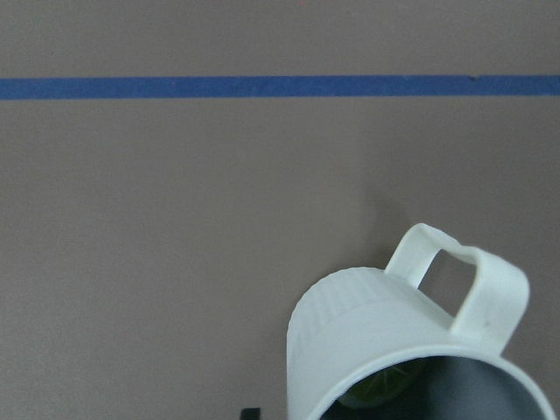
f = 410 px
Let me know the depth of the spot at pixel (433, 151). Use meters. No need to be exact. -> ~0.20 m.
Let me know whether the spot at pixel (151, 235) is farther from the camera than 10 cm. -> Yes.
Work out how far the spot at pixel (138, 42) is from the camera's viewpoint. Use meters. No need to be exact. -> ~0.19 m.
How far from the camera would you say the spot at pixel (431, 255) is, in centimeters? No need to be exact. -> ~19 cm.
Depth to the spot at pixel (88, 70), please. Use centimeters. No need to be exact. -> ~19 cm.
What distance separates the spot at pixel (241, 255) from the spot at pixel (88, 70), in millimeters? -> ~114 mm.
